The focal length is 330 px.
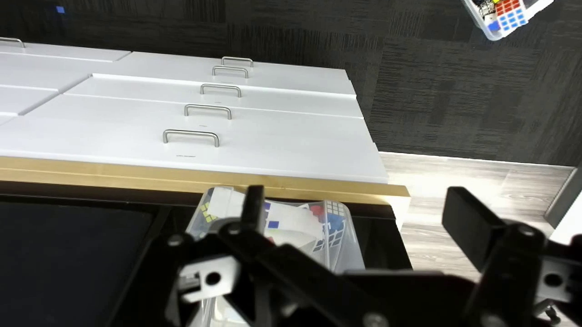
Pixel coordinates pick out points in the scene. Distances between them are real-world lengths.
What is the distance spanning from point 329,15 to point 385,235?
1.03 m

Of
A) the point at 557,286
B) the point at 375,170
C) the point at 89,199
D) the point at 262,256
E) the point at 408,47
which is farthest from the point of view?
the point at 408,47

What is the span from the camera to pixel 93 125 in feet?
2.38

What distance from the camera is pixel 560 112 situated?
1484 mm

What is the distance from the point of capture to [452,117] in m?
1.51

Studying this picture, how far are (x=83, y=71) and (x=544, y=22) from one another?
1658mm

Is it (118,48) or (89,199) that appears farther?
(118,48)

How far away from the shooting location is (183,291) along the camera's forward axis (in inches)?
4.02

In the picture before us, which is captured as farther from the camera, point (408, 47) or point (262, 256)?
point (408, 47)

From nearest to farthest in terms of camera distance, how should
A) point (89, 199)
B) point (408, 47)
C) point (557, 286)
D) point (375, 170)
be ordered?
point (557, 286) < point (89, 199) < point (375, 170) < point (408, 47)

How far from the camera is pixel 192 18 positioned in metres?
1.30

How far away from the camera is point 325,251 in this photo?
466 millimetres

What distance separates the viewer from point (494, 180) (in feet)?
5.53

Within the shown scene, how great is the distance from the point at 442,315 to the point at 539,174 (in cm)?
197.7

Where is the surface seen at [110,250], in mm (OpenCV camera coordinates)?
(-262, 123, 479)

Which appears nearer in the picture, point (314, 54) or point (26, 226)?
point (26, 226)

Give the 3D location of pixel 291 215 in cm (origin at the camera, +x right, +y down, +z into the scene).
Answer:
(-0.3, 7.8, 51.6)

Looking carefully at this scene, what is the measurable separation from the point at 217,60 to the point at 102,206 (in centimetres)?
82.4

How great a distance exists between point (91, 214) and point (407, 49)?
1261 mm

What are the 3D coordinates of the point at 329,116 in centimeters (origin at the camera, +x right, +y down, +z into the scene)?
(9.6, -12.5, 87.1)

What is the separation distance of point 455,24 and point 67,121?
134.2cm

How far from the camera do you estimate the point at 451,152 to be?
1598 millimetres

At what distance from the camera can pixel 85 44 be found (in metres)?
1.37
